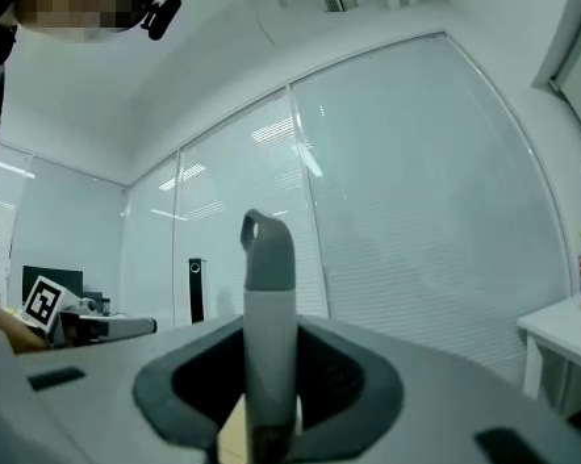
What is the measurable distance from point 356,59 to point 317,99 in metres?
0.38

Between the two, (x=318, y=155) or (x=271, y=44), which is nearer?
(x=318, y=155)

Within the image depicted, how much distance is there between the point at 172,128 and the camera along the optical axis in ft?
5.74

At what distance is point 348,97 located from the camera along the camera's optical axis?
0.97m

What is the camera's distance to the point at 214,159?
1.38m

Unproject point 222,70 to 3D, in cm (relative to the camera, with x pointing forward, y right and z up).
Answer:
(153.1, -65.3, 157.6)

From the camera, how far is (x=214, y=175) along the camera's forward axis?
1.35 metres

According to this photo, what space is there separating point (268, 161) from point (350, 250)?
27.75 inches

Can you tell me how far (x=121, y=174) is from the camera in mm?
1969

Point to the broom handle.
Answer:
(268, 292)

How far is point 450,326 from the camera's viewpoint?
2.163 feet

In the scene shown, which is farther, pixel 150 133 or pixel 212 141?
pixel 150 133

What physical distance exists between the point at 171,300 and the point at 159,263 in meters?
0.35

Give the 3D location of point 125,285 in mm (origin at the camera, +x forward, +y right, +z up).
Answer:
(1828, -1863, -640)

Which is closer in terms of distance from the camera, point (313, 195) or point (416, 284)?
point (416, 284)

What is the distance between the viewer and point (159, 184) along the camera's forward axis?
67.07 inches

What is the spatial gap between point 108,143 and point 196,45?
1.62 m

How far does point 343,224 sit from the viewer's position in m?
0.92
